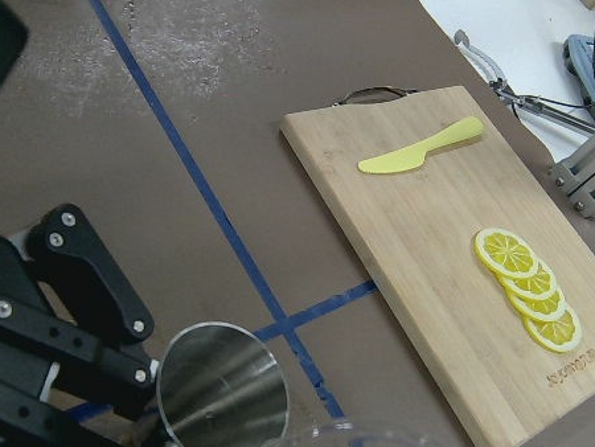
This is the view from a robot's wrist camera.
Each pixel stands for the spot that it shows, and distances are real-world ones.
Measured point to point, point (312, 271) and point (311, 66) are 244 mm apart.
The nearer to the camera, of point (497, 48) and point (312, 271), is point (312, 271).
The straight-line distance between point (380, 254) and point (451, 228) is 86 mm.
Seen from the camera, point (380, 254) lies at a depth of 495 mm.
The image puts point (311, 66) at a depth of 627 mm.
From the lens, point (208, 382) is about 216 mm away.
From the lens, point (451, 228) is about 541 mm away.
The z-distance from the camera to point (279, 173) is 529 mm.
